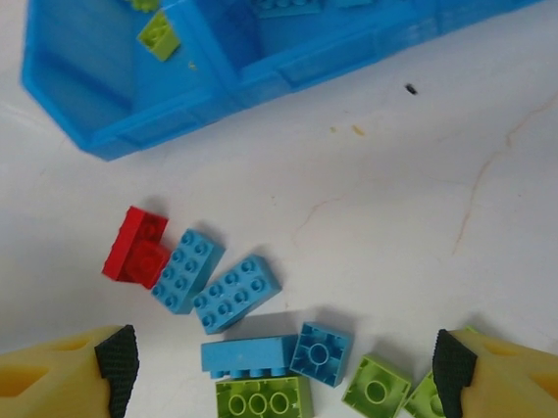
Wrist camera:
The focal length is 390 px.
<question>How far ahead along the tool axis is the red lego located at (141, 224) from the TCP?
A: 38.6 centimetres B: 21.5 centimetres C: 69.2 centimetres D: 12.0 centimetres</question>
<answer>B: 21.5 centimetres</answer>
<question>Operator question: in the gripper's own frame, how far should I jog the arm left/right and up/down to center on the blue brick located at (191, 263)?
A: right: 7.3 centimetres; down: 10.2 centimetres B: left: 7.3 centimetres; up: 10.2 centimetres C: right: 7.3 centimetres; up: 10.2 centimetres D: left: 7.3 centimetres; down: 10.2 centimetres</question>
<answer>D: left: 7.3 centimetres; down: 10.2 centimetres</answer>
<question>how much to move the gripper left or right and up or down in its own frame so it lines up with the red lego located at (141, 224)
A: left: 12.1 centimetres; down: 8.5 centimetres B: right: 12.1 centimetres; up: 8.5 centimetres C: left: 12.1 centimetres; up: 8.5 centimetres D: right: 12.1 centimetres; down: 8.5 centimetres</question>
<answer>A: left: 12.1 centimetres; down: 8.5 centimetres</answer>
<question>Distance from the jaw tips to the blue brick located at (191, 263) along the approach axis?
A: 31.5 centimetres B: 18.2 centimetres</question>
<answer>B: 18.2 centimetres</answer>
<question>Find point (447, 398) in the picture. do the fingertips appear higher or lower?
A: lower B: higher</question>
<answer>B: higher</answer>
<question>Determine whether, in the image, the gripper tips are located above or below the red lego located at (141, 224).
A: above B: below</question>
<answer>B: below</answer>
